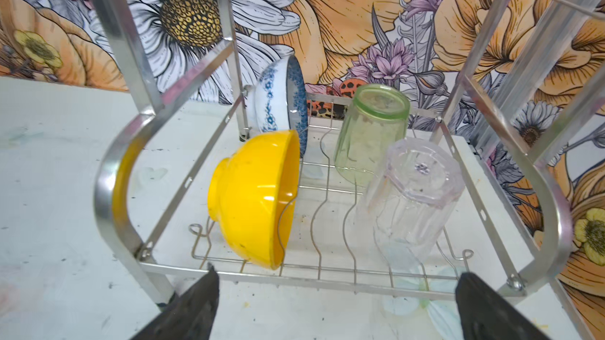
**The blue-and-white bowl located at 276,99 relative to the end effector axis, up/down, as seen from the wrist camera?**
up: 0.6 inches

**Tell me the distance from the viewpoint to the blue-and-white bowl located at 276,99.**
about 9.9 inches

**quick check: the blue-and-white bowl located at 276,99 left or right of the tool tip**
left

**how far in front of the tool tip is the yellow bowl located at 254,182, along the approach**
about 3.1 inches

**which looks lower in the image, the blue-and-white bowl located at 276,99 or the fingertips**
the fingertips

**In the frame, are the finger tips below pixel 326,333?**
no

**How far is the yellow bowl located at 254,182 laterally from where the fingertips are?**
left: 2.2 inches

